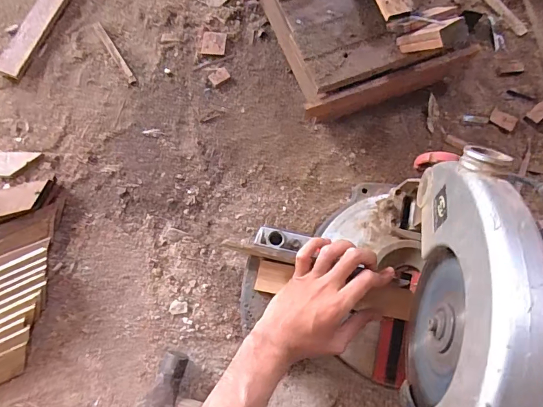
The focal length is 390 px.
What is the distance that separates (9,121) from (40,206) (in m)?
0.154

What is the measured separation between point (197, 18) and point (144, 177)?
0.262m

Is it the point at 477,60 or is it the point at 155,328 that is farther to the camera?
the point at 477,60

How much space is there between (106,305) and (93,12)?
449mm

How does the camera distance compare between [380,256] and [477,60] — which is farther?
[477,60]

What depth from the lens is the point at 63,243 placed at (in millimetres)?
526

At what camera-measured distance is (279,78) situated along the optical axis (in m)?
0.581

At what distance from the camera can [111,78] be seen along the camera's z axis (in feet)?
1.914

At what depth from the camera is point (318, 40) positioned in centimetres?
48.4

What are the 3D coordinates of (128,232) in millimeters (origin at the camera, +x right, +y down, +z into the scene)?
(-192, 39, 529)

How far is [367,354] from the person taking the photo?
45.1 cm

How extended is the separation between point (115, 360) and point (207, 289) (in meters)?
0.141

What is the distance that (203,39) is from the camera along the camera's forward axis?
594 mm

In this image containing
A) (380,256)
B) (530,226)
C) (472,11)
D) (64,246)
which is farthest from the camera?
(472,11)

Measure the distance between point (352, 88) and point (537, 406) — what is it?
1.246ft

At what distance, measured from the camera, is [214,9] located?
0.607 meters

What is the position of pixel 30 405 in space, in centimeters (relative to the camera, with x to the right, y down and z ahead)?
(-29.6, 24.8, 48.5)

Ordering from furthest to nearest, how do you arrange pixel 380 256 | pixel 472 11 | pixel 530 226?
pixel 472 11, pixel 380 256, pixel 530 226

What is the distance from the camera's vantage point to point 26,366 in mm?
490

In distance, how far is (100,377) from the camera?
0.488 metres

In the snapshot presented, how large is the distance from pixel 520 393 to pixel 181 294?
0.381 meters

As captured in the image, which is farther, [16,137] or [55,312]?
[16,137]

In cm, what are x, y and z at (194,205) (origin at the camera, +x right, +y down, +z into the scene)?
(-10.5, 0.2, 53.5)
